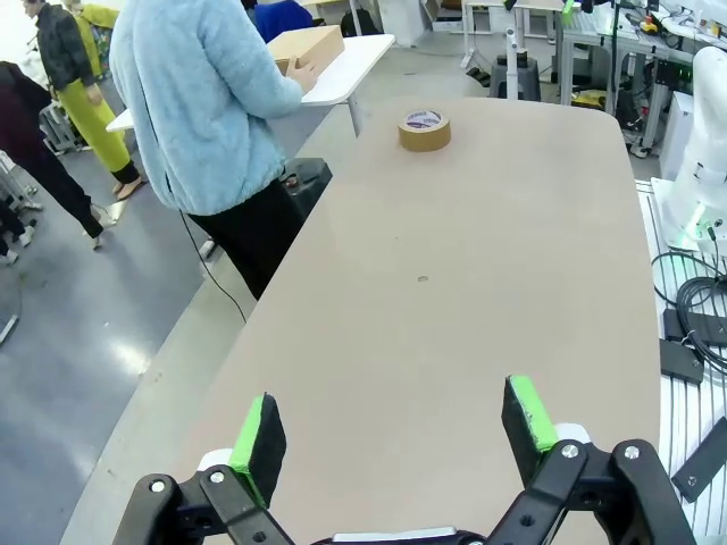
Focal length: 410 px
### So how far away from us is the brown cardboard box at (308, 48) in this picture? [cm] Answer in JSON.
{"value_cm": 116.3}

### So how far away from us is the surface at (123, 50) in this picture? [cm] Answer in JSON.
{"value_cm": 65.1}

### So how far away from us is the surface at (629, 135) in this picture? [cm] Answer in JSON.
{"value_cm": 202.2}

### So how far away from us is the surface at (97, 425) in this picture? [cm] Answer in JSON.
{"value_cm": 153.9}

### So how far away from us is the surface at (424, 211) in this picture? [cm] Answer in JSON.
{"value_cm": 69.3}

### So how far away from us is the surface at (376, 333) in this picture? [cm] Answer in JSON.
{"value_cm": 55.6}

